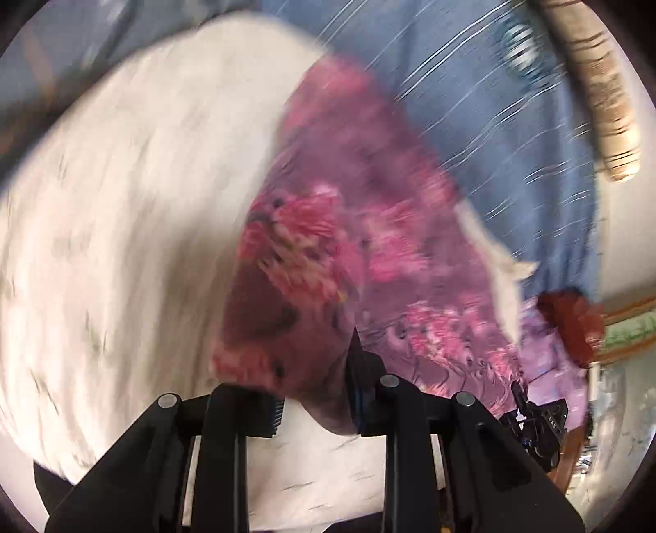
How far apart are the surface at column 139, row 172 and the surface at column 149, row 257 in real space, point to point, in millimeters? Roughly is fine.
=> 46
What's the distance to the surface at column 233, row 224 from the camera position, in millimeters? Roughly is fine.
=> 129
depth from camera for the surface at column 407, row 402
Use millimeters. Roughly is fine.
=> 64
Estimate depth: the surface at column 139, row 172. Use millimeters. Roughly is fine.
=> 101
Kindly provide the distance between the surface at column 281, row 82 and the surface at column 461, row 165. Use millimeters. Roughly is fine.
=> 249
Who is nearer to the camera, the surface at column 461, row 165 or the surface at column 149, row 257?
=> surface at column 149, row 257
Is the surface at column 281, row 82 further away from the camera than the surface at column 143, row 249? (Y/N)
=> Y.
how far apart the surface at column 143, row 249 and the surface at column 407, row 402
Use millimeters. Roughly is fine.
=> 124
